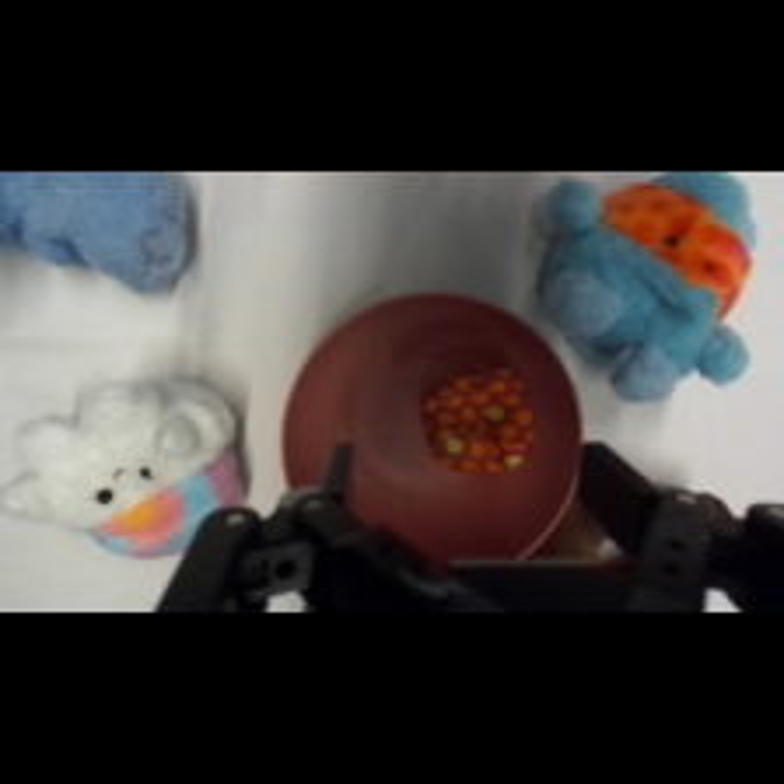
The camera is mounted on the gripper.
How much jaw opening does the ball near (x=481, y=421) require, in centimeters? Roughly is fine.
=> approx. 7 cm
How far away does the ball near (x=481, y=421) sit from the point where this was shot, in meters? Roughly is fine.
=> approx. 0.29 m
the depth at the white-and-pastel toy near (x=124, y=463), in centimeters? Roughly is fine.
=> approx. 25 cm
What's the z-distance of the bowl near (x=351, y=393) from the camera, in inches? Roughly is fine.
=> approx. 11 in
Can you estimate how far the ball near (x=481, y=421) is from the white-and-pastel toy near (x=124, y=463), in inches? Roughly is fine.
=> approx. 9 in
